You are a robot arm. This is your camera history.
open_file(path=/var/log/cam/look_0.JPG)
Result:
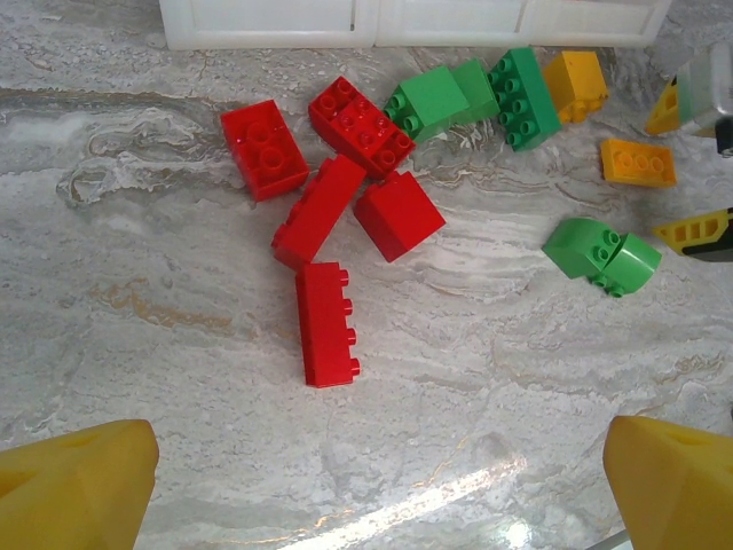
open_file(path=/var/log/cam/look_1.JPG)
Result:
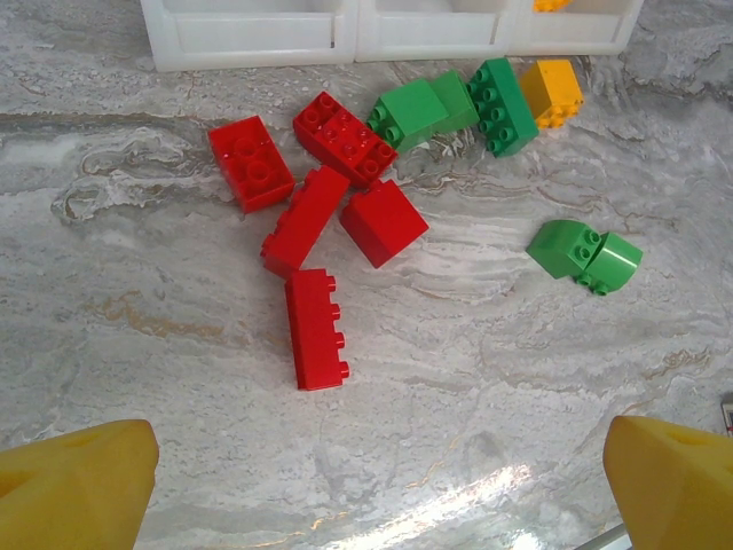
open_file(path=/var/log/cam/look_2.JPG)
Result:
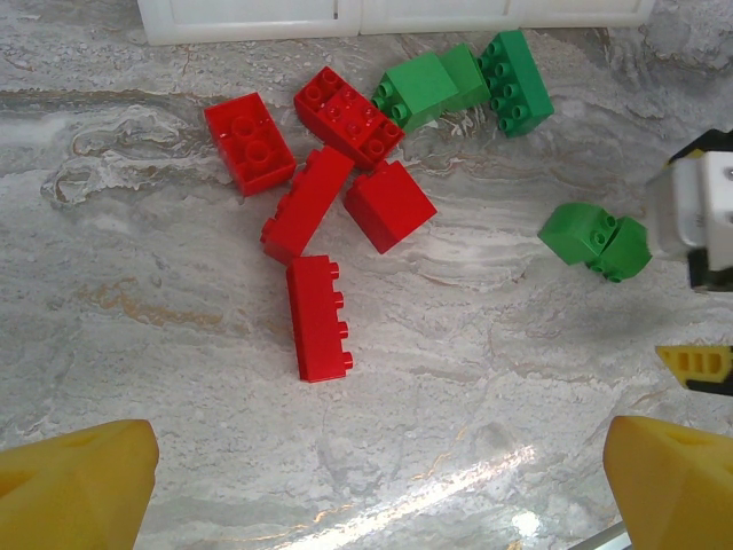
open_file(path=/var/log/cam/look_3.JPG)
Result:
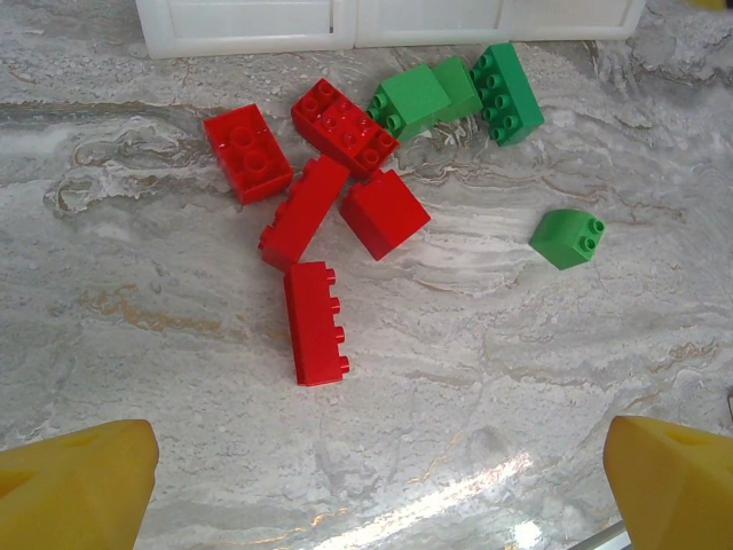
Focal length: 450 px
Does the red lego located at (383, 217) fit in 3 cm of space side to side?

No.

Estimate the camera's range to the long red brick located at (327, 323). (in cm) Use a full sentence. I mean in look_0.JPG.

The depth of the long red brick located at (327, 323) is 23.1 cm.

